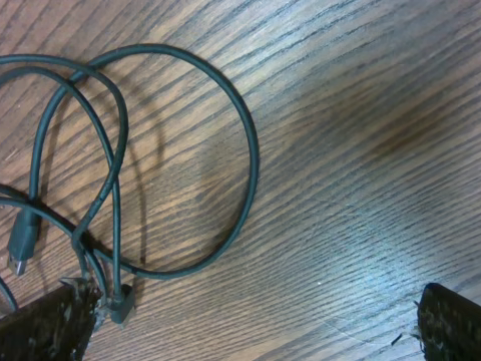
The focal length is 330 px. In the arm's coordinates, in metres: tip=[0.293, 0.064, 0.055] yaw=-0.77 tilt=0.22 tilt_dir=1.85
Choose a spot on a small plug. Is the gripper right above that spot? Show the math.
Small plug: at (23, 236)
Going straight down, the gripper lands at: (288, 211)
Gap right in the image ≈ -0.153 m
Gap up in the image ≈ -0.029 m
Image right, in the arm's axes = (cos(yaw), sin(yaw)) = (cos(-0.77), sin(-0.77)) = (0.718, -0.696)
Image up, in the arm's axes = (-sin(yaw), cos(yaw)) = (0.696, 0.718)
Move = gap right × image right + gap up × image up = -0.153 × (0.718, -0.696) + (-0.029) × (0.696, 0.718) = (-0.130, 0.086) m
New position = tip + move = (0.293, 0.064) + (-0.130, 0.086) = (0.163, 0.150) m
Distance to move = √((-0.130)² + 0.086²) = 0.156 m
Lined up (within 0.02 m)? 0.156 ≥ 0.02, so no
